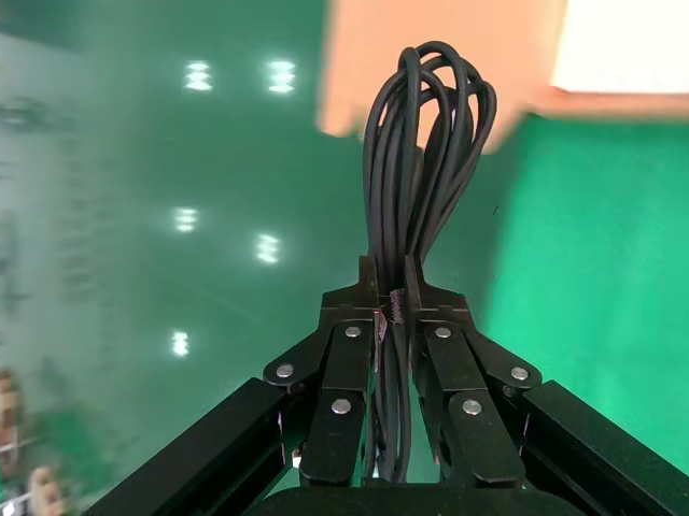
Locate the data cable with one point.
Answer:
(422, 151)

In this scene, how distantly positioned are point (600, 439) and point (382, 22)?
510 millimetres

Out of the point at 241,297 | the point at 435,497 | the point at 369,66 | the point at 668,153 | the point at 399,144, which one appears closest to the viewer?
the point at 435,497

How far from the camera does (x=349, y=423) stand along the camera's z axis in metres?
0.09

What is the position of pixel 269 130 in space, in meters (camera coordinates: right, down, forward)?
(-0.103, -0.178, 0.662)

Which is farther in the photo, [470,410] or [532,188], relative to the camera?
[532,188]

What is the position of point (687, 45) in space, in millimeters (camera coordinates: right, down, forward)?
(245, -152, 323)

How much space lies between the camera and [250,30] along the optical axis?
66.7cm

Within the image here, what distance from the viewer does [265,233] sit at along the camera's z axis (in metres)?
0.69

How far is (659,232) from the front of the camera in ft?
1.14

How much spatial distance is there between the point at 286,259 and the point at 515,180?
34.9 centimetres

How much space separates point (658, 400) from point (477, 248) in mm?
196

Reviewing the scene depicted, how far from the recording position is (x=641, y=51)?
1.122ft

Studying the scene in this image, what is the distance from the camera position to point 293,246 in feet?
2.14

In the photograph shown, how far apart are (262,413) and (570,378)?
385mm

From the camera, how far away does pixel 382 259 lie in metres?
0.17

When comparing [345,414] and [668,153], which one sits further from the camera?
[668,153]

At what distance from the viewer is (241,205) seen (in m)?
0.73
